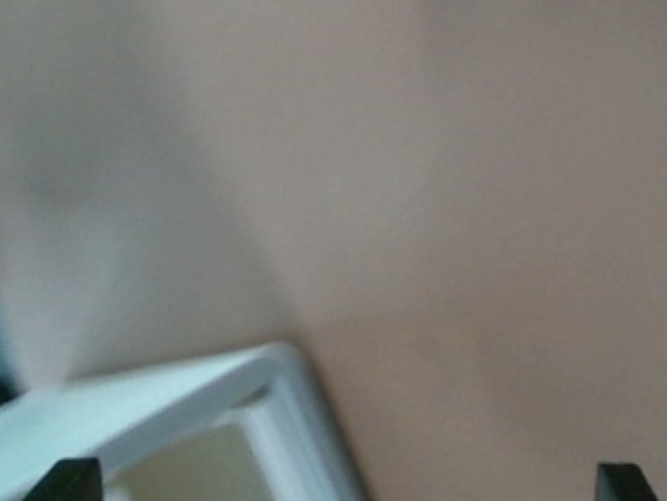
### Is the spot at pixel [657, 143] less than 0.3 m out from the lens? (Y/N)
Y.

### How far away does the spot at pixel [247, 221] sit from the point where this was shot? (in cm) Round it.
It's 34 cm away.

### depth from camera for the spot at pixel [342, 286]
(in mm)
I'd say 307 mm.

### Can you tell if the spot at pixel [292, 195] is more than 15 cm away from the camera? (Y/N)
Y.

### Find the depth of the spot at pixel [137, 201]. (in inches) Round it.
I'd estimate 16 in.

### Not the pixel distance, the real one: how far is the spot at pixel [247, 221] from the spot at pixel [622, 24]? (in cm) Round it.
Somewhere around 19 cm.

